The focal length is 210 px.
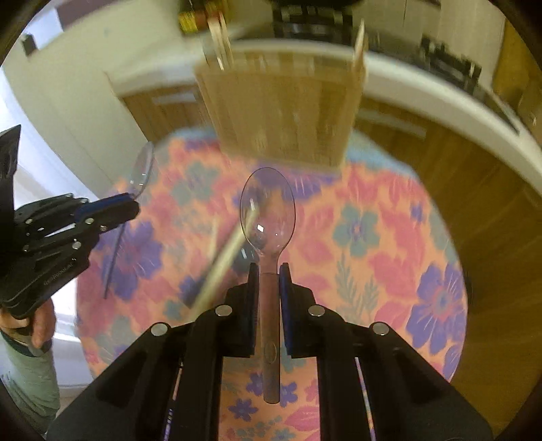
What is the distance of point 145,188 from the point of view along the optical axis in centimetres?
29.2

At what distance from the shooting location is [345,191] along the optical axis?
25.9 cm

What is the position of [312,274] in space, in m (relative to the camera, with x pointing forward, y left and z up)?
(0.219, -0.046, -0.059)

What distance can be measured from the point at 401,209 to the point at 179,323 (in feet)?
1.03

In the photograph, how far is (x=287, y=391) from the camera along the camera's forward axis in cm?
16.4

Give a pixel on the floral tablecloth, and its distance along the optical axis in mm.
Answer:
[390, 244], 223 mm

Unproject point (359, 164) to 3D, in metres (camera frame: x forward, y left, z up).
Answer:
(0.276, -0.130, 0.082)

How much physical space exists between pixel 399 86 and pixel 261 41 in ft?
0.71

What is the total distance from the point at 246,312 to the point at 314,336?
3.0 cm

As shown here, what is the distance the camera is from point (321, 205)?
25.5 centimetres

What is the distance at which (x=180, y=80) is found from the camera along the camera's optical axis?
343 mm

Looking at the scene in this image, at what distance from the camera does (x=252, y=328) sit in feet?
0.25

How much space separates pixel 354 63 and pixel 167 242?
32.1 cm

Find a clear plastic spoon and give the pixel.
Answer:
[268, 210]

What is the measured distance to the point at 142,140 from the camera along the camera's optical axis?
579 millimetres

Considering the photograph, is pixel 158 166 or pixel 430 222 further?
pixel 158 166

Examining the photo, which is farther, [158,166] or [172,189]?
[158,166]

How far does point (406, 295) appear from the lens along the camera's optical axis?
7.66 inches

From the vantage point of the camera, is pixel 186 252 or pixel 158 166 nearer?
pixel 186 252
